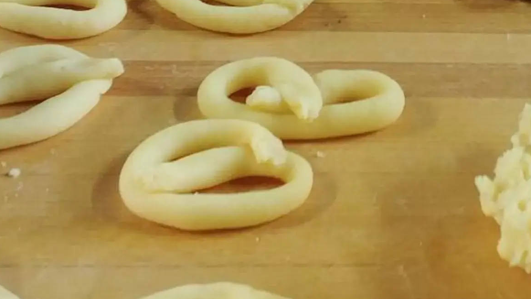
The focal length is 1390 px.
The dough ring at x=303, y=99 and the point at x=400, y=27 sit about 9.2 centimeters from each other.
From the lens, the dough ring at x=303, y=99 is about 62.0 centimeters away.
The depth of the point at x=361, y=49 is 68.2 centimeters.
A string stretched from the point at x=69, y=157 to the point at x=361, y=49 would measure 15.1 centimeters.
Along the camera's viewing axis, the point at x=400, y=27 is 69.7 centimeters out.
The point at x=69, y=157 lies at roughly 60.8 centimeters from the camera.
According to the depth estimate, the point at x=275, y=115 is 62.7 centimeters from the camera.
